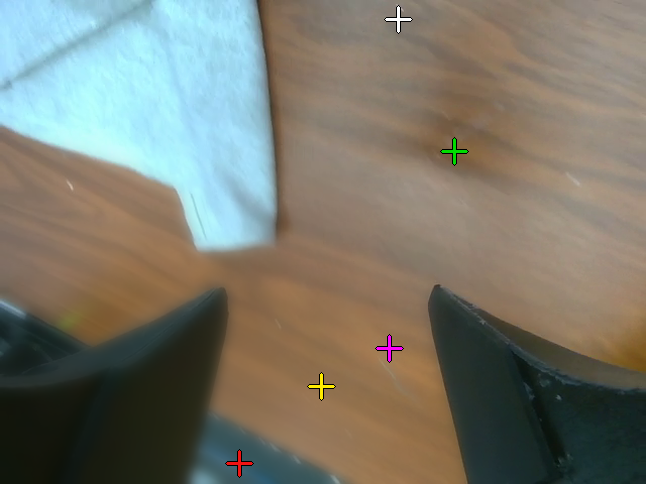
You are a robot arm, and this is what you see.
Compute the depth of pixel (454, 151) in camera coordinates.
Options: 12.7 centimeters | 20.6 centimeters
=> 20.6 centimeters
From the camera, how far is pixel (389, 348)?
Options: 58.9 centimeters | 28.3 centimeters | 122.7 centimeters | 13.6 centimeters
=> 28.3 centimeters
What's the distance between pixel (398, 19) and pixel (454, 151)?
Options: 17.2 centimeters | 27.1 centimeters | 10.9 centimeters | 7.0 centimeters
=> 7.0 centimeters
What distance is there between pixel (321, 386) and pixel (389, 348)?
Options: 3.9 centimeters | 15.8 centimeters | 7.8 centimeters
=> 7.8 centimeters
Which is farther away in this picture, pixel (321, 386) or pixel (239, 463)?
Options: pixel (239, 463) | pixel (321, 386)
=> pixel (239, 463)
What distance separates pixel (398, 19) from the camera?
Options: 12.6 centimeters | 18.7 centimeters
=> 18.7 centimeters
